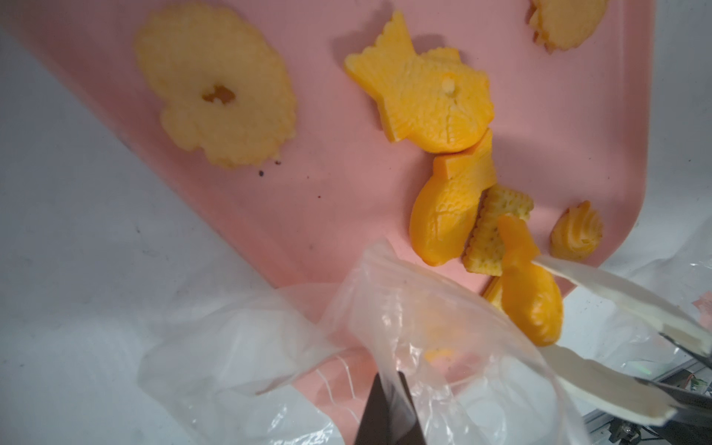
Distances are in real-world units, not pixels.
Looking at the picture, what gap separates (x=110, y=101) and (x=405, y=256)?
12.3cm

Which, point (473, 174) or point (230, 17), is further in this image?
point (473, 174)

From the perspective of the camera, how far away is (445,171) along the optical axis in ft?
0.373

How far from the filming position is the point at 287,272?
0.111 meters

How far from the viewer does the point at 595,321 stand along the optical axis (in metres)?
0.249

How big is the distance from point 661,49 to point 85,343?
0.329 metres

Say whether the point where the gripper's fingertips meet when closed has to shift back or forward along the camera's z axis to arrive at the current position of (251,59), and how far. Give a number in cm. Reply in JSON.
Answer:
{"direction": "back", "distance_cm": 1.8}

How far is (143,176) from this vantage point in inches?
3.34

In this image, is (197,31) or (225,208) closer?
(197,31)

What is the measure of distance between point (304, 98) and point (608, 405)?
7.44 inches

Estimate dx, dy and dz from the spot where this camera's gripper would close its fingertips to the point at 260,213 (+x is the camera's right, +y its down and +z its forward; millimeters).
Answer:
(-45, -58, 5)

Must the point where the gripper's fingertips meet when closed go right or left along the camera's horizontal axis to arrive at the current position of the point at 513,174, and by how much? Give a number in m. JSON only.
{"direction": "right", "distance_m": 0.080}

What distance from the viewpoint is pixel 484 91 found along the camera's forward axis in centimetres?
10.6

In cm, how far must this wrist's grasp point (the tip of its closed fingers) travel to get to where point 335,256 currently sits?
4.9

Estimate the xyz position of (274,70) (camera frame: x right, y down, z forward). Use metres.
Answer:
(-0.031, -0.049, 0.080)

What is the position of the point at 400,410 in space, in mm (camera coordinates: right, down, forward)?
(8, 47, 71)

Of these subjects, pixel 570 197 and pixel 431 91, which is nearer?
pixel 431 91

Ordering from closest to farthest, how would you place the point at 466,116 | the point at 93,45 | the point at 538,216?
1. the point at 93,45
2. the point at 466,116
3. the point at 538,216

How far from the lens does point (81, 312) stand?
91 millimetres

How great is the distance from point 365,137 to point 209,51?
57mm

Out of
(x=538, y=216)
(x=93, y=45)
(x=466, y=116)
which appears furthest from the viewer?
(x=538, y=216)

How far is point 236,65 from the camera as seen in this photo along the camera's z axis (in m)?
0.077

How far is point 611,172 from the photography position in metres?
0.174

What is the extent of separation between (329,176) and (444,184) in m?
0.052

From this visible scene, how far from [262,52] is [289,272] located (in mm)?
78

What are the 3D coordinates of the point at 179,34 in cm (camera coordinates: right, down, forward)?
(-5.4, -5.2, 7.0)

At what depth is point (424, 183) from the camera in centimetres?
12.2
